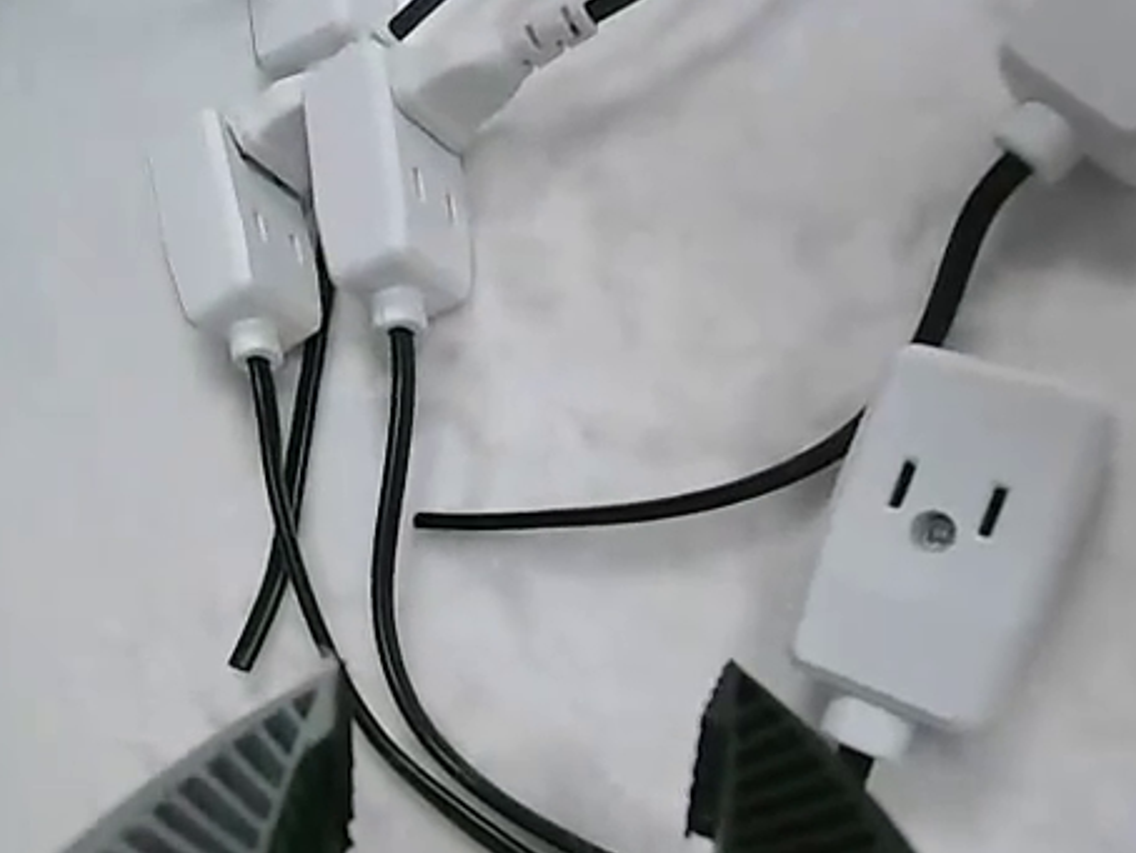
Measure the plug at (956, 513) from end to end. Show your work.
Physical size ≈ 5.5 cm
Edge pixels: (855, 748), (1017, 374)
Size in the image = √((1017 − 855)² + (748 − 374)²) = 408 px
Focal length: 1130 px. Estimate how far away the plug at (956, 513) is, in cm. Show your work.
Depth = focal length × physical size / size in the image = 1130 × 5.5 / 408 = 15.2 cm
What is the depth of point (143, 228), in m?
0.292
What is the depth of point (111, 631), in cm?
26.9
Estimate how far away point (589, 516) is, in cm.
19.9
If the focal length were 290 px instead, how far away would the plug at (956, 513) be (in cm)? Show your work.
Depth = focal length × physical size / size in the image = 290 × 5.5 / 408 = 3.9 cm
